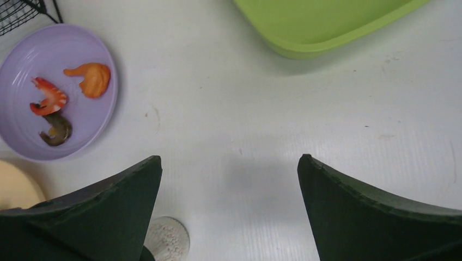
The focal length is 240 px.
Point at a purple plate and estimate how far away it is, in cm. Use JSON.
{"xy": [63, 46], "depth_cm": 35.0}
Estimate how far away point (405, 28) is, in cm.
28.4
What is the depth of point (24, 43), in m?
0.344
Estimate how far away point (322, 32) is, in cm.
29.7
